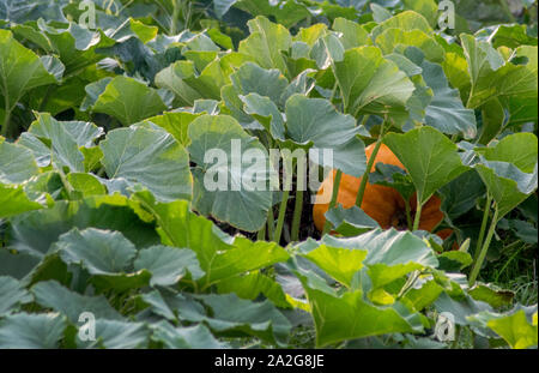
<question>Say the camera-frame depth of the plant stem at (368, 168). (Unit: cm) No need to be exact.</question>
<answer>367 cm</answer>
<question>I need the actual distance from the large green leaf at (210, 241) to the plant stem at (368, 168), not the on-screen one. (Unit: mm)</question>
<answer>1009 mm</answer>
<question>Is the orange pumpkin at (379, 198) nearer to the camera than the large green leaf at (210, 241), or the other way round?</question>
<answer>the large green leaf</answer>
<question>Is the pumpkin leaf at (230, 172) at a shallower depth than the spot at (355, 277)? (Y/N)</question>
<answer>N</answer>
